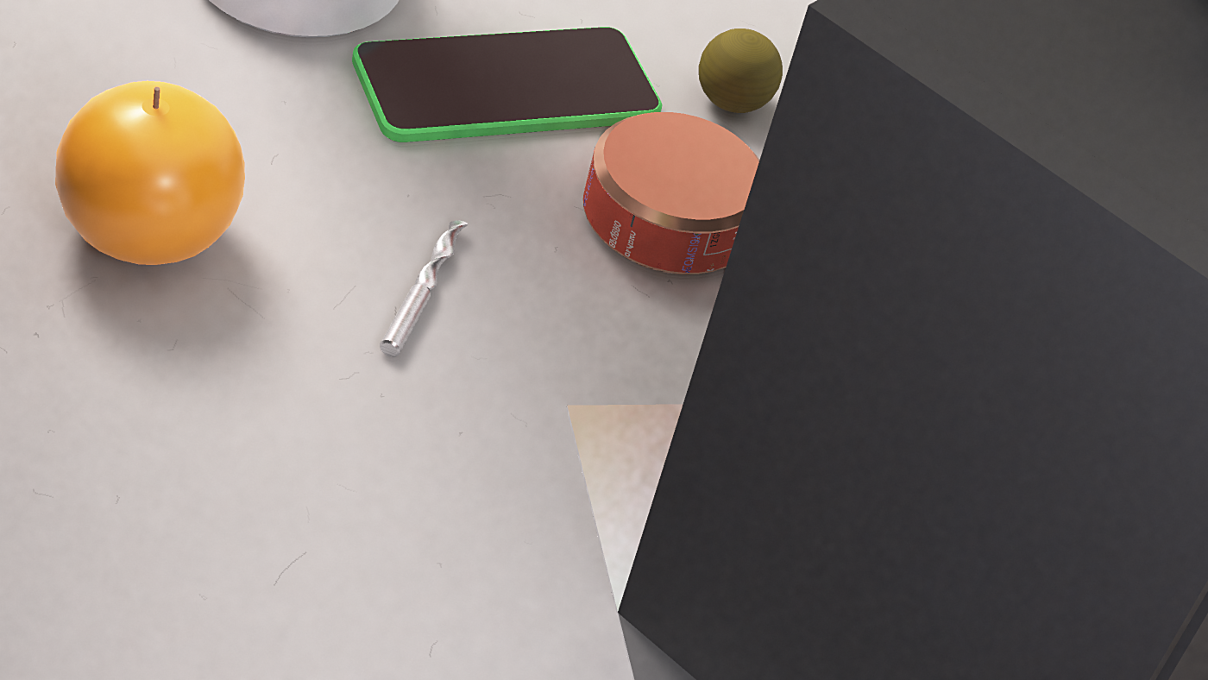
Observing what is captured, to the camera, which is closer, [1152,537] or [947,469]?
[1152,537]

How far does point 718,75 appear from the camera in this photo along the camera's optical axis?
1.165 meters

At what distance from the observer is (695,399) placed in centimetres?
84.9

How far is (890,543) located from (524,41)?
1.503 ft

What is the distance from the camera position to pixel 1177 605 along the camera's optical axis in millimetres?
733

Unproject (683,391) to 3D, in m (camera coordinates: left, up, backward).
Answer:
(-0.036, -0.023, -1.040)

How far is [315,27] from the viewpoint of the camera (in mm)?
1159

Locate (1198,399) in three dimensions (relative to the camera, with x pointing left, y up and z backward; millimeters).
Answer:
(-177, -18, -692)

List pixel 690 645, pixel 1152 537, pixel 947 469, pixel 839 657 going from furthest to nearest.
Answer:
pixel 690 645, pixel 839 657, pixel 947 469, pixel 1152 537

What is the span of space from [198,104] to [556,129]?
0.693 feet

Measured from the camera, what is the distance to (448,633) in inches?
36.14

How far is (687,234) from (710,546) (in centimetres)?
23.0

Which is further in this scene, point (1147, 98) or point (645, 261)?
point (645, 261)

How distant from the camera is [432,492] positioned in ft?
3.179

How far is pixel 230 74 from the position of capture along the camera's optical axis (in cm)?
113.6

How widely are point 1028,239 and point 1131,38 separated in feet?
0.293

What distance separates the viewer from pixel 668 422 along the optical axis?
3.353ft
